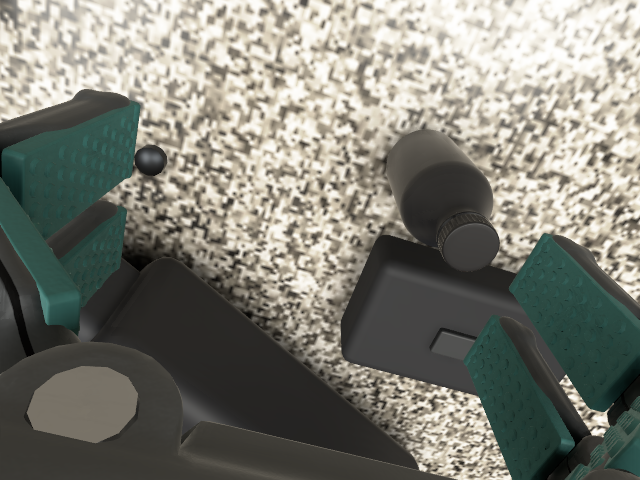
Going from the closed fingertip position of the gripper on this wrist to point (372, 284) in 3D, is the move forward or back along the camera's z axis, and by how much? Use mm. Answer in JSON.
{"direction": "forward", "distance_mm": 195}

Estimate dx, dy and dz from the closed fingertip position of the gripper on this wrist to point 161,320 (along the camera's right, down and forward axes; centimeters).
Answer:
(-10.6, 5.0, 16.3)

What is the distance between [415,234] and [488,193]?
4.6 centimetres

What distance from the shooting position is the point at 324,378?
1.419ft

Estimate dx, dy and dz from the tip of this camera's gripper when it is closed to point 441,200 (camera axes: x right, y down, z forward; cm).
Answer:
(6.3, -2.4, 10.8)

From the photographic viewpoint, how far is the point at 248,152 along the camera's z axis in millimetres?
329

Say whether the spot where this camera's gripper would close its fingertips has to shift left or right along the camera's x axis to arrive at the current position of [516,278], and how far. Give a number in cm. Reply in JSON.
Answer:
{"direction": "right", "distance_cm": 5.6}

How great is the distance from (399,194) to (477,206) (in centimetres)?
4.8

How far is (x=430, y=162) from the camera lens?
0.836ft

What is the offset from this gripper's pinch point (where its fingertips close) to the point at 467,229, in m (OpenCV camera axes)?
(0.069, -0.008, 0.082)

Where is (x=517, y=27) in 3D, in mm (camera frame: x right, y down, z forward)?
(128, -137, 287)

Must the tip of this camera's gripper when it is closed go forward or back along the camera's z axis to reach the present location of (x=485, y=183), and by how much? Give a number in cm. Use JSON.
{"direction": "forward", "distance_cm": 11.8}

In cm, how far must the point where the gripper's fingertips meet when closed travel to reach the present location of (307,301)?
26.6

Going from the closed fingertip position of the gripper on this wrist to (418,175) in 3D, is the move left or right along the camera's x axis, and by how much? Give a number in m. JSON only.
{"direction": "right", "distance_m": 0.054}

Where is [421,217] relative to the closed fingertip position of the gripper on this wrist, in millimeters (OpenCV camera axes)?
(55, -15, 117)

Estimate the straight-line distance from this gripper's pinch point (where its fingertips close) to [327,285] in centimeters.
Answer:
25.6

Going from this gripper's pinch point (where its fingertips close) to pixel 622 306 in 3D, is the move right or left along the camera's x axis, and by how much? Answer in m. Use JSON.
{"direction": "right", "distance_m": 0.064}

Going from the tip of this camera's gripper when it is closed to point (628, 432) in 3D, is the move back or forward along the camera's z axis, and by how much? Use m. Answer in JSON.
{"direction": "back", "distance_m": 0.066}

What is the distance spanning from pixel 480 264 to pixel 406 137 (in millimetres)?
126

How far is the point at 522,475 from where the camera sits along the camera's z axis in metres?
0.107
